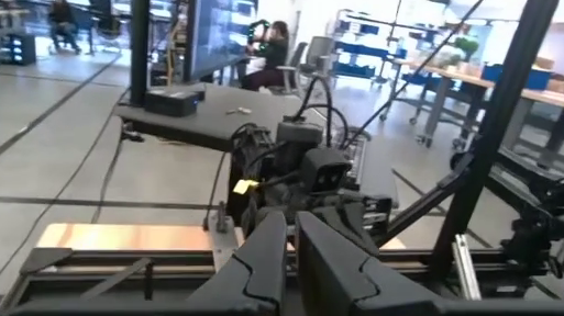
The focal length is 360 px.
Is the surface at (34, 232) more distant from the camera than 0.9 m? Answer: yes
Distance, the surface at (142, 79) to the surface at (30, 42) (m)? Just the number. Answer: 5.41
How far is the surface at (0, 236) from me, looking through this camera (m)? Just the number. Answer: 1.97
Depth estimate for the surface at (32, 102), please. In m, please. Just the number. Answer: 4.17
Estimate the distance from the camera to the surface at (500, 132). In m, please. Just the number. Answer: 0.63
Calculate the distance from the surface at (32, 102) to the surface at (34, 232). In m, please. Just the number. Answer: 2.86
